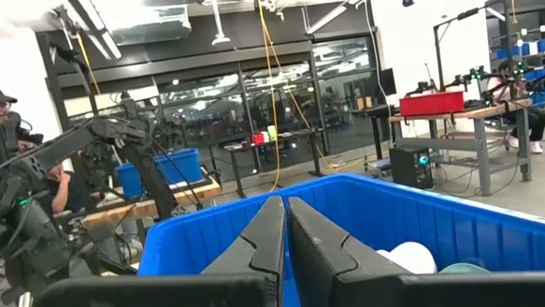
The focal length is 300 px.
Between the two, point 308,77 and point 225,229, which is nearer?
point 225,229

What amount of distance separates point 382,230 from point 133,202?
1.522 metres

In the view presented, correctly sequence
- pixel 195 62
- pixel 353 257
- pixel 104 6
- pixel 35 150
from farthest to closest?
pixel 195 62, pixel 104 6, pixel 35 150, pixel 353 257

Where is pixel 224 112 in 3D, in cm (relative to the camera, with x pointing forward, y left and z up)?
(470.0, 74.1, 62.7)

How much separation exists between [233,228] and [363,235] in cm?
26.8

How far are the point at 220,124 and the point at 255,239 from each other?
4.707m

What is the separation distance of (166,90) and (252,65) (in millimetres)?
1368

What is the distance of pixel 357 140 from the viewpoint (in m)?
5.266

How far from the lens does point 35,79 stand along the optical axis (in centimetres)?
337.4

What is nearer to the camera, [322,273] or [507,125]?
[322,273]

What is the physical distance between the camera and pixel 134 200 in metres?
1.752

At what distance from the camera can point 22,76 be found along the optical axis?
333.3cm

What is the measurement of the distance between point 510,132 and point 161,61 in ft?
14.606

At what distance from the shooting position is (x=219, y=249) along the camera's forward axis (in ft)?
2.052

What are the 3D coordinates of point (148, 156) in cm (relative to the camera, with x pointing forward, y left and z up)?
(70.9, 29.4, -0.8)

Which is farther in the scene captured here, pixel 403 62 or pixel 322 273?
pixel 403 62

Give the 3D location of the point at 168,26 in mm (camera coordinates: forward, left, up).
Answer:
(3920, 1352, 1646)

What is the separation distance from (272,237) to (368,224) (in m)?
0.577

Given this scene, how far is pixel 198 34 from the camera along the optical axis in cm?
452.6

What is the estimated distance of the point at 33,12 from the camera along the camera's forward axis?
3.310 metres

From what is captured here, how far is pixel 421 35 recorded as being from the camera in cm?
472.4

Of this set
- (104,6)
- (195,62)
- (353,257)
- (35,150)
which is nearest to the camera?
(353,257)

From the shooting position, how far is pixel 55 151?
54.9cm
